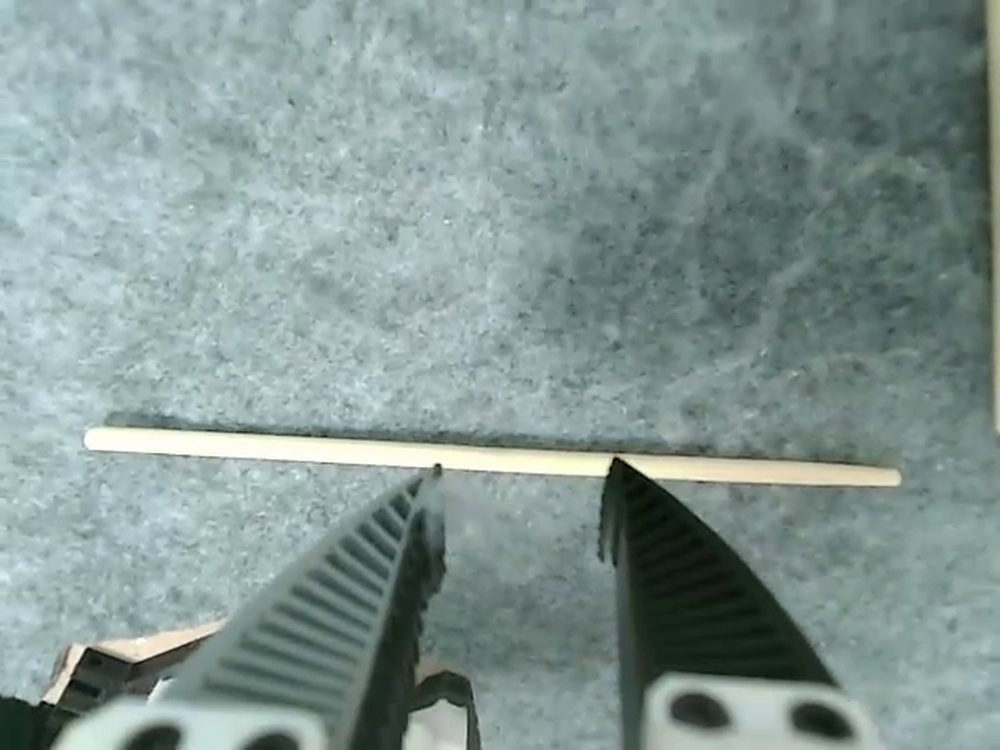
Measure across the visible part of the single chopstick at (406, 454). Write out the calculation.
True span ≈ 20.0 cm
Endpoints: (84, 438), (901, 480)
Span in pixels = √((901 - 84)² + (480 - 438)²) = 818 px
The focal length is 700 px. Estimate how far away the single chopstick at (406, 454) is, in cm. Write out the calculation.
Distance from the camera = focal length × true span / span in pixels = 700 × 20.0 / 818 = 17.1 cm
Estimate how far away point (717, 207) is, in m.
0.143
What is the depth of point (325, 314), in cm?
15.5
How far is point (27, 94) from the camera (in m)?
0.133
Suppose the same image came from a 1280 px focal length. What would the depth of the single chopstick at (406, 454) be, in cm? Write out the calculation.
Distance from the camera = focal length × true span / span in pixels = 1280 × 20.0 / 818 = 31.3 cm
